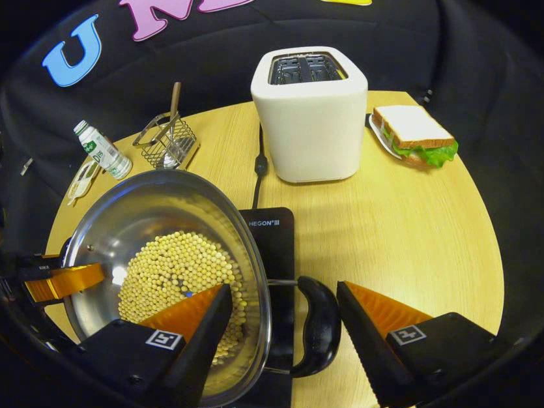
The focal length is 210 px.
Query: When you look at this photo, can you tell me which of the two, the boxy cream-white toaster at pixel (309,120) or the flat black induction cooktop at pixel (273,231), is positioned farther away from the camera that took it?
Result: The flat black induction cooktop.
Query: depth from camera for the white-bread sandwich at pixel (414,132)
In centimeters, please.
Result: Roughly 23.7 centimeters.
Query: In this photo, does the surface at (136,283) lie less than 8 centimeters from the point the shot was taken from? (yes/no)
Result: No.
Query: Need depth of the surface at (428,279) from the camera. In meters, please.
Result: Roughly 0.181 meters.
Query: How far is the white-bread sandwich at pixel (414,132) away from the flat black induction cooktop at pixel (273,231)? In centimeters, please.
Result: Roughly 25.2 centimeters.
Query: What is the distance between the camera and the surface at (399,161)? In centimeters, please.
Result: Roughly 27.7 centimeters.
